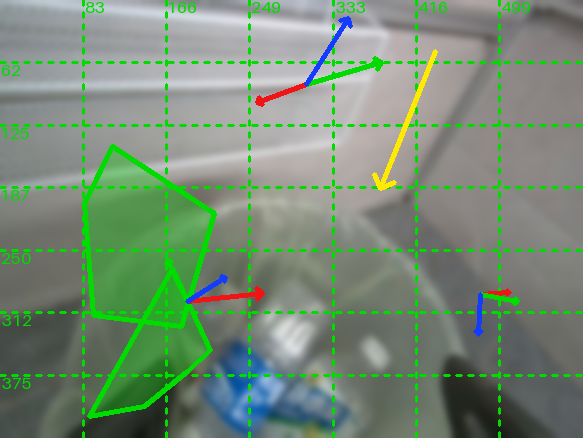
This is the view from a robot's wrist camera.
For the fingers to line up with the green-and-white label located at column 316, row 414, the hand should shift 6 mm to the right.
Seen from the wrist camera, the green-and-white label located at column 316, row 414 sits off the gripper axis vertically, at 150 mm down.
